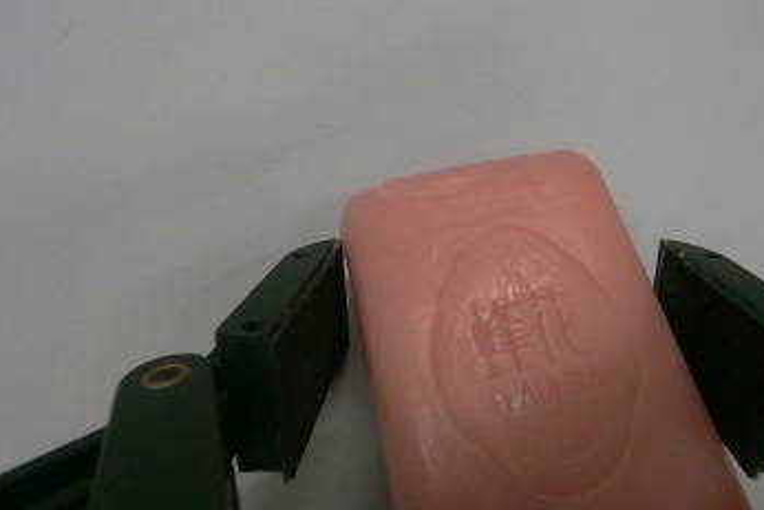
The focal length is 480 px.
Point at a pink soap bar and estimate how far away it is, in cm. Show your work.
Position in the image: (539, 409)
Edges: (372, 381), (665, 325)
Apparent span = √((665 - 372)² + (381 - 325)²) = 298 px
Real span ≈ 4.6 cm
Distance from the camera = focal length · real span / apparent span = 480 · 4.6 / 298 = 7.4 cm
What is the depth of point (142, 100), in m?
0.128
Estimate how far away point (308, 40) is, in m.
0.139
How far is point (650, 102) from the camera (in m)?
0.136
